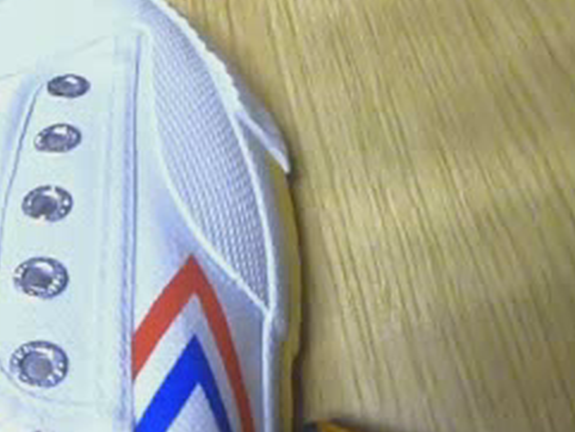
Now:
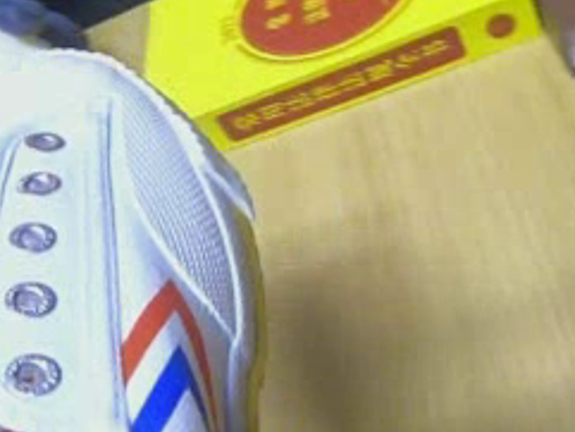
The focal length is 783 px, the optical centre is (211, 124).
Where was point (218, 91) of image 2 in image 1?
out of view
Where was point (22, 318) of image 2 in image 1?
moved
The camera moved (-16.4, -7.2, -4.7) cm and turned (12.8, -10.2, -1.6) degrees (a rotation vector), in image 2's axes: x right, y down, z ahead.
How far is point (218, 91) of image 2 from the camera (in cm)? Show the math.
In image 1: out of view, so can't triangulate
Depth ≈ 50.5 cm
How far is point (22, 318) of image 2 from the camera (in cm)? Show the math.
In image 1: it moved, so can't triangulate
Depth ≈ 12.4 cm
